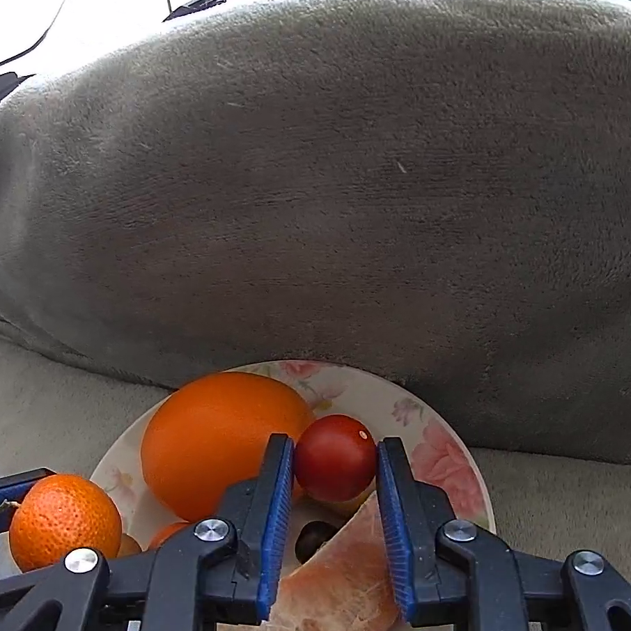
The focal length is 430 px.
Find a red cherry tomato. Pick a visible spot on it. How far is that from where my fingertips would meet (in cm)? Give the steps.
Where the fingertips would meet: pixel (333, 458), depth ≈ 12.9 cm
Red cherry tomato: pixel (336, 452), depth ≈ 11.4 cm
Ahead = object depth − fingertip depth = 11.4 − 12.9 = -1.5 cm
Right of the fingertips ≈ 0.1 cm
Down from the fingertips ≈ -0.6 cm
Total distance = √(ahead² + right² + down²) = √((-1.5)² + 0.1² + (-0.6)²) = 1.6 cm
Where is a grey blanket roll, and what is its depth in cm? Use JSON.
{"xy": [592, 222], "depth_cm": 10.5}
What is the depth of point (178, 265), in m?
0.172
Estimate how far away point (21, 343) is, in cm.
31.9
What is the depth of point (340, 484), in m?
0.113
